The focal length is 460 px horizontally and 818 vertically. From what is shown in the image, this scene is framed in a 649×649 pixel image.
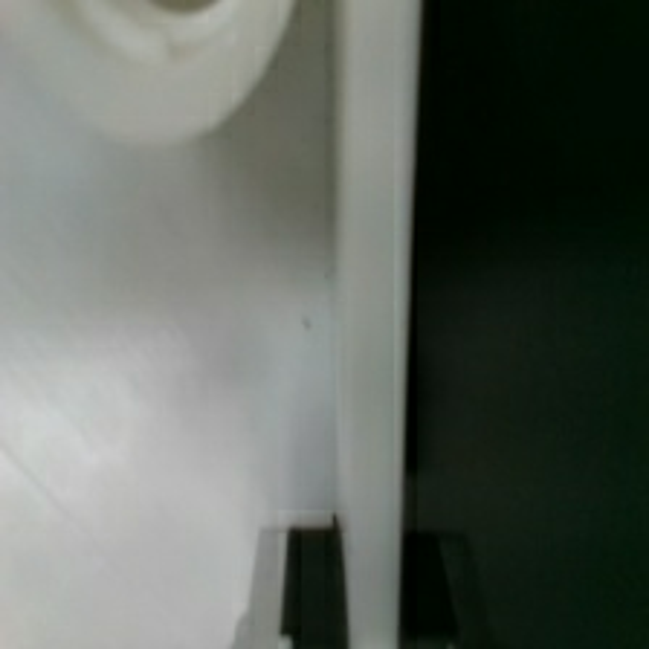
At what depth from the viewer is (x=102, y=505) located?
0.10 metres

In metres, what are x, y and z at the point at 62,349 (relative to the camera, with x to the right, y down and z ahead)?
(-0.054, 0.003, 0.093)

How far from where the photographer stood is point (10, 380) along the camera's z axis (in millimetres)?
93

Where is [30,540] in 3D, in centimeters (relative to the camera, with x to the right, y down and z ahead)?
(-6.7, 2.8, 10.3)

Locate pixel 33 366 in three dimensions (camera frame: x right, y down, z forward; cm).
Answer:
(-6.0, 0.5, 9.3)

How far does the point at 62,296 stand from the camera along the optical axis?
9.0 centimetres

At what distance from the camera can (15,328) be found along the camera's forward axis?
0.297ft

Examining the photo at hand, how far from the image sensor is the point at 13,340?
0.09m

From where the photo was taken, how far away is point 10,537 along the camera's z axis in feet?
0.34

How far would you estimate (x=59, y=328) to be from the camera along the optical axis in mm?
91

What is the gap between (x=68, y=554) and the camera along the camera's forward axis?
10.4 centimetres

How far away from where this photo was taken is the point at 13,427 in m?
0.10
